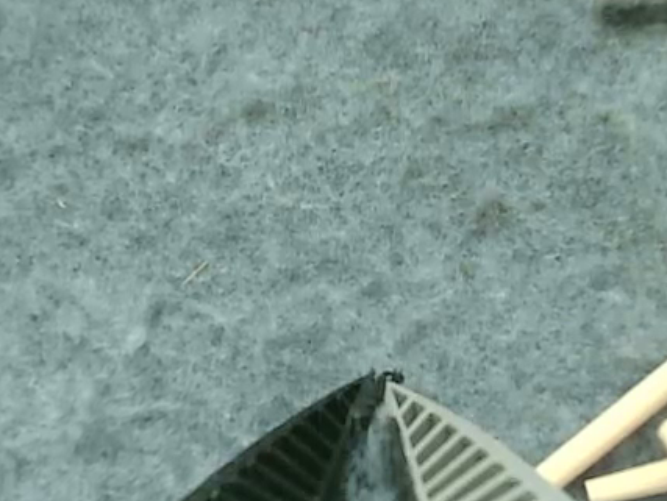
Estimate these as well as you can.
> Taking 0.28 meters as the threshold, is pixel [214, 180] beyond it from the camera? Answer yes or no.
no
> please estimate depth for pixel [111, 127]
Use m.
~0.149 meters
> Based on this photo, what's the distance between pixel [378, 284] and pixel [638, 58]? Use m.
~0.063 meters
> Please tell me the depth of pixel [378, 284] as seen from the camera. Use m.
~0.132 meters
> Pixel [121, 295] is how far from pixel [214, 180]? Use m.
~0.029 meters
> What's the distance from my viewpoint to pixel [416, 120]? Use m.
~0.135 meters
> Is pixel [638, 58] less than 0.2 meters from the camera? Answer yes or no.
yes
> Estimate the real-world distance between pixel [416, 120] and pixel [656, 405]. Use m.
~0.068 meters
